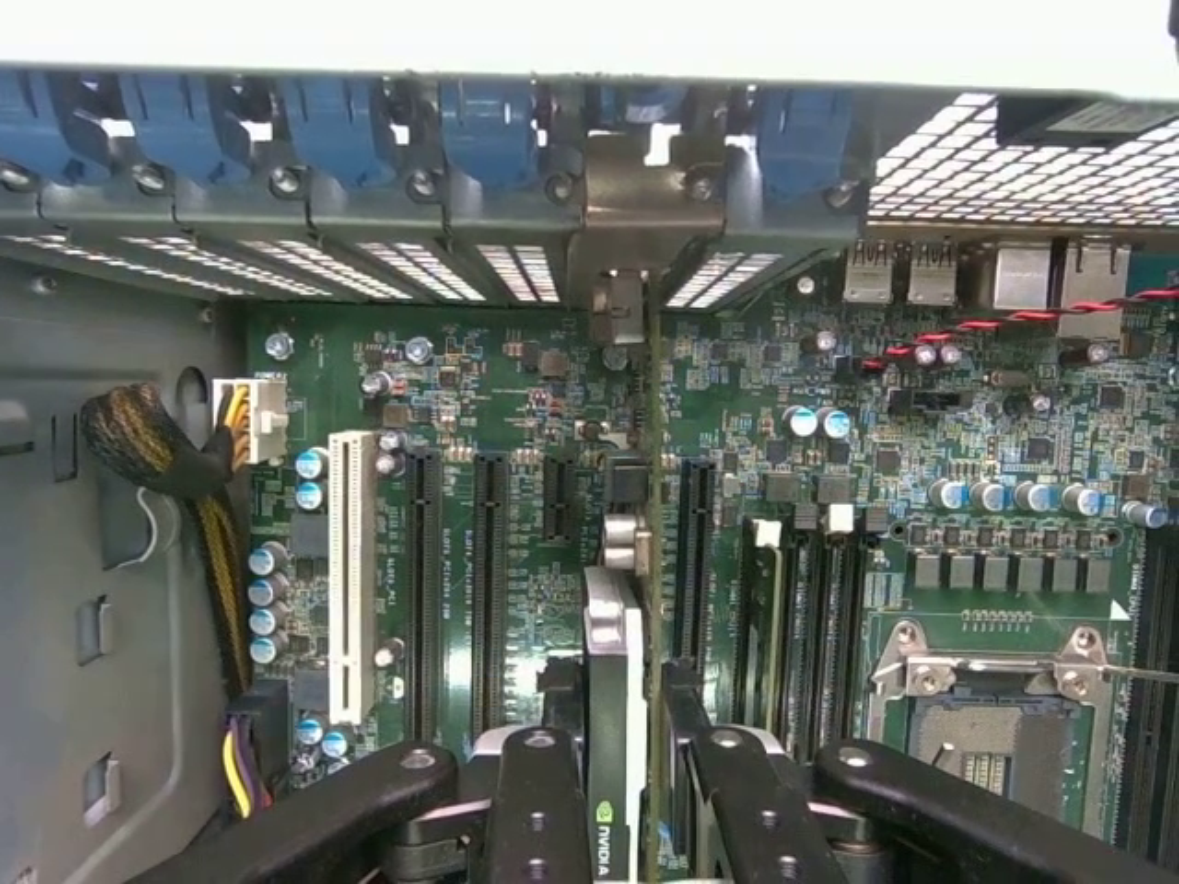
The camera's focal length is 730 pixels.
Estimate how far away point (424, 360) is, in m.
0.22
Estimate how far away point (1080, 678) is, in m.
0.22
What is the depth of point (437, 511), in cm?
21.9
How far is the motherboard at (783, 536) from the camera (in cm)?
22.5
